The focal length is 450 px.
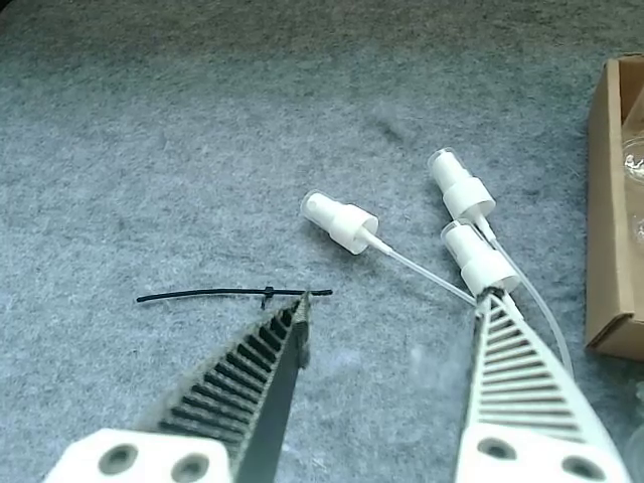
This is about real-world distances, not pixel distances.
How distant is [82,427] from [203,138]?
0.628 feet

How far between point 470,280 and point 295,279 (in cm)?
9.1

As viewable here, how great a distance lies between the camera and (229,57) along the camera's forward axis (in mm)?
361

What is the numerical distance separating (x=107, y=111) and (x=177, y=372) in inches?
8.78

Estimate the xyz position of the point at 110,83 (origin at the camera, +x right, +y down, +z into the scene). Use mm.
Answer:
(-169, -128, 366)

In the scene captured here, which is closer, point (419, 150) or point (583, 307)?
point (583, 307)

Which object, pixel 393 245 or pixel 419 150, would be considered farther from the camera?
pixel 419 150

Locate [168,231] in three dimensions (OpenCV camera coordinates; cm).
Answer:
(-9.3, -0.6, 27.8)

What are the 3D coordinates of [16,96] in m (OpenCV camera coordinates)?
(-0.253, -0.121, 0.377)

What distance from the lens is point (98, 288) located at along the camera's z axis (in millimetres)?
264

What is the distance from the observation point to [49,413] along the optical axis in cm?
23.0

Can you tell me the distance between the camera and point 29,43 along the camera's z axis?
418mm

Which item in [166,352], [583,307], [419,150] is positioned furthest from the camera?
[419,150]

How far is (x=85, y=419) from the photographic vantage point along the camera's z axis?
8.87 inches

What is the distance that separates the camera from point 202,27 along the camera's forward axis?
0.388m

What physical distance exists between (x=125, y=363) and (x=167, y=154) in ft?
0.478

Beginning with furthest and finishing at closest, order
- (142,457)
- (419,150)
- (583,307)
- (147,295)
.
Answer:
1. (419,150)
2. (147,295)
3. (583,307)
4. (142,457)

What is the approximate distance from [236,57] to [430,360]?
274 millimetres

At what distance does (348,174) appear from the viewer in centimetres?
28.0

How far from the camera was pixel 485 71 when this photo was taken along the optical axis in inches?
12.14

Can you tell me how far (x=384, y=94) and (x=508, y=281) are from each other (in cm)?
16.3

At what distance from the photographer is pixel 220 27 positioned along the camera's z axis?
0.384m

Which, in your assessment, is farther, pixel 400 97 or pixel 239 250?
pixel 400 97
